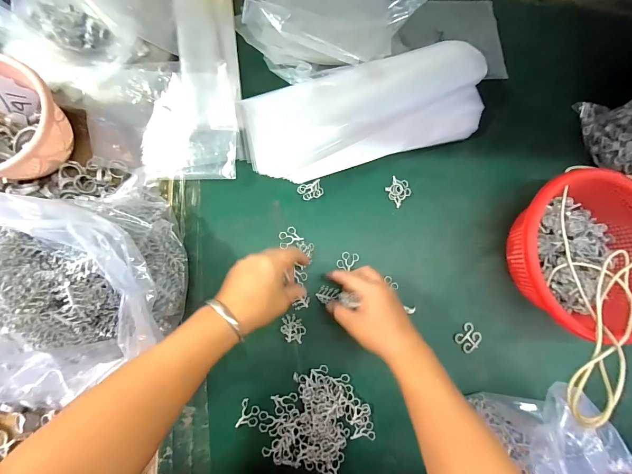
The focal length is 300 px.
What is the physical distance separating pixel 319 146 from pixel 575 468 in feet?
1.586

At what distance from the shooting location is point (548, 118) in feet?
1.614

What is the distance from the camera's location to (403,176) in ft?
1.504

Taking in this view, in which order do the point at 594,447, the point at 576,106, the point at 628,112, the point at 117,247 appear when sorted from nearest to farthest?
the point at 117,247 → the point at 594,447 → the point at 628,112 → the point at 576,106

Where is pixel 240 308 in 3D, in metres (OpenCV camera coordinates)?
(-0.077, 0.072, 0.298)

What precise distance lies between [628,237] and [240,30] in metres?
0.697

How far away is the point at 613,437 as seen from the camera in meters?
0.353

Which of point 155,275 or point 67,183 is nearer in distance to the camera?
point 155,275

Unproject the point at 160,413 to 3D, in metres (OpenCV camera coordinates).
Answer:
(-0.133, 0.151, 0.252)

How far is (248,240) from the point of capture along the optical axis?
0.421m

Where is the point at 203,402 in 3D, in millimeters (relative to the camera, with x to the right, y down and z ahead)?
(-146, 214, 382)

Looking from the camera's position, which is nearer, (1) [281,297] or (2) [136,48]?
(1) [281,297]

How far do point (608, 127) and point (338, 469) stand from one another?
0.655 metres

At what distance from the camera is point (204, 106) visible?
16.43 inches

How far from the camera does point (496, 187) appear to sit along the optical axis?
0.471 metres

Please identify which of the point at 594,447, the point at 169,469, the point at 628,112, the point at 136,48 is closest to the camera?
the point at 594,447

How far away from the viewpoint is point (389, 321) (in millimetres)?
326

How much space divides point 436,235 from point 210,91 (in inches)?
15.50

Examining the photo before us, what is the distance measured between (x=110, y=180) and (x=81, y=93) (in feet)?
0.379

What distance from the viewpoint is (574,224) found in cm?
42.9

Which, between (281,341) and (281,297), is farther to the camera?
(281,341)

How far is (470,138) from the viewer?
1.599 ft

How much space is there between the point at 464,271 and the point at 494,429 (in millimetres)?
218
